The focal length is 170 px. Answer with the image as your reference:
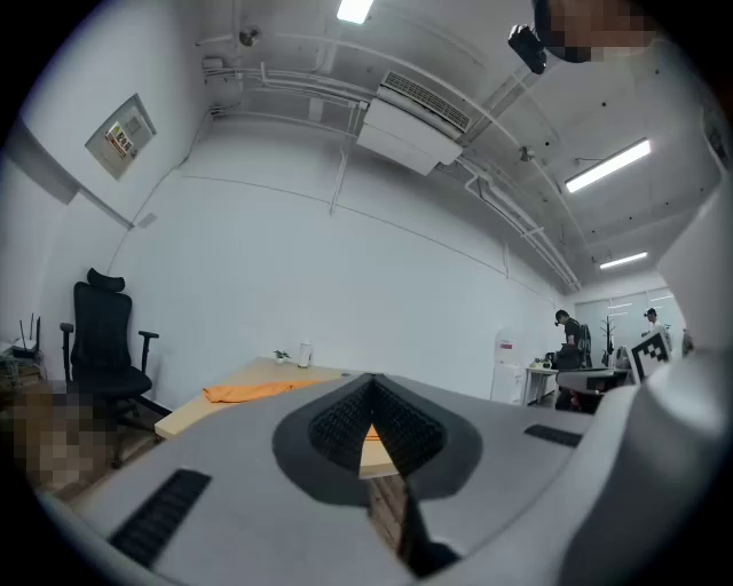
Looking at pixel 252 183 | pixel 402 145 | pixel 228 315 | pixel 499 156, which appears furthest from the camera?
pixel 499 156

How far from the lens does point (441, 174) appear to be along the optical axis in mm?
2130

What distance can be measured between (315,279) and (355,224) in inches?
24.66

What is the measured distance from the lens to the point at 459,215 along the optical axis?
2074 millimetres

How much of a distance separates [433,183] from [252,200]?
2.12m

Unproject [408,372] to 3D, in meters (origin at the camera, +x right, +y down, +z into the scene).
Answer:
(0.342, 0.719, 1.437)

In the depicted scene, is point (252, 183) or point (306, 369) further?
point (252, 183)

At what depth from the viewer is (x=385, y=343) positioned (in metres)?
1.41

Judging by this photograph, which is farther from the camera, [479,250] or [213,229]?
[479,250]

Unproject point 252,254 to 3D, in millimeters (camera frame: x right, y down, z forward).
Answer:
(-901, -287, 1167)

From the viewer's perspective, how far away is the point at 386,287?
1502mm

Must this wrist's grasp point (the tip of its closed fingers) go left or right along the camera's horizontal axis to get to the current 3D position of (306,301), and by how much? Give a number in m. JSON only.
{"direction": "left", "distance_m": 0.485}

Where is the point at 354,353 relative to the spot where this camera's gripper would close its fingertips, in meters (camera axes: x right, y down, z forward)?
(-0.128, 0.429, 1.203)

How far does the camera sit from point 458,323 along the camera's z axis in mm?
1732

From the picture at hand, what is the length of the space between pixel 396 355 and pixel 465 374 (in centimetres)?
93.9

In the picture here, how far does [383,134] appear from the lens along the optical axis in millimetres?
1316

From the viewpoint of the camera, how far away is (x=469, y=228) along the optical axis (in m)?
2.10

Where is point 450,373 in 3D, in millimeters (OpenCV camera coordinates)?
(835, 848, 1596)

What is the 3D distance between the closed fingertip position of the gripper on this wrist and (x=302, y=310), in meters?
1.24

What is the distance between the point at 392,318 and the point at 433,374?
71.2cm

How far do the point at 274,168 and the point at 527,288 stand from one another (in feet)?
13.40

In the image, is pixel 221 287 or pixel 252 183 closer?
pixel 221 287

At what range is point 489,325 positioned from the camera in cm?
192.0

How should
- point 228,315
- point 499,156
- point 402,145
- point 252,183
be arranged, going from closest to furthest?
point 228,315 → point 252,183 → point 402,145 → point 499,156

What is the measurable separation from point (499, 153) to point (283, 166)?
8.888 ft

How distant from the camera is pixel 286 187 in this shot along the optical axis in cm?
133.9

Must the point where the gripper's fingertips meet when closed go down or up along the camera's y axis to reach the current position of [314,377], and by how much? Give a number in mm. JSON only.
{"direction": "down", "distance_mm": 449}
